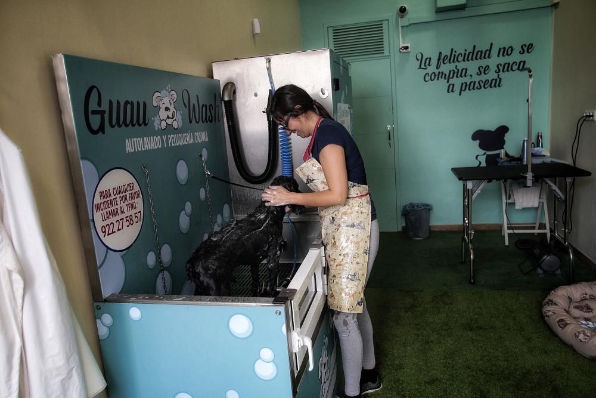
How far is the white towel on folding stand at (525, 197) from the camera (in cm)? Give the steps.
Opposite edges: (510, 193), (540, 193)
True size ≈ 26.8 cm
Size in pixels = 540 − 510 = 30 px
Focal length ≈ 440 px
Distance from the camera = focal length × true size / size in pixels = 440 × 26.8 / 30 = 393.1 cm
